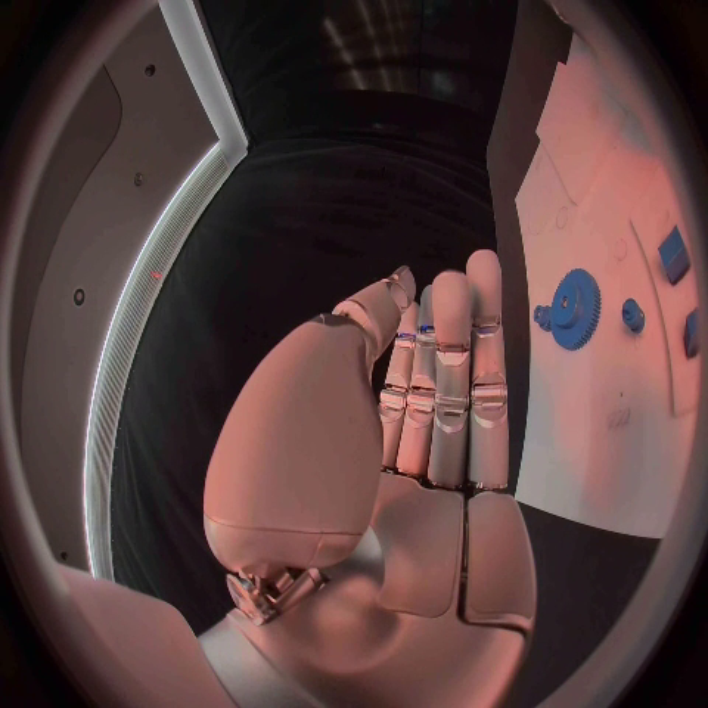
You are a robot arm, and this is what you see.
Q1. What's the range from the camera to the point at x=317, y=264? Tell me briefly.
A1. About 69.6cm.

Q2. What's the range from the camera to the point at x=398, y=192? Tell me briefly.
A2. About 76.2cm.

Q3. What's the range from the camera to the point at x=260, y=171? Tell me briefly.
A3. About 92.4cm.

